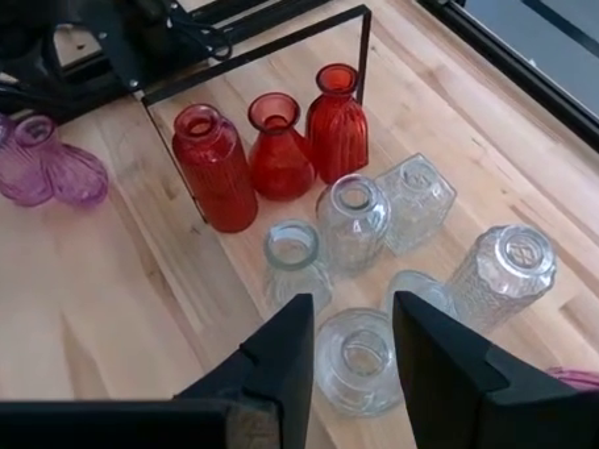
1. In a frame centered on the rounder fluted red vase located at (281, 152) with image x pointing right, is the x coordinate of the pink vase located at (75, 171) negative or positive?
Negative.
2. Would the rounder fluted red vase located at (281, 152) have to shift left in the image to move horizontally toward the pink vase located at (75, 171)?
Yes.
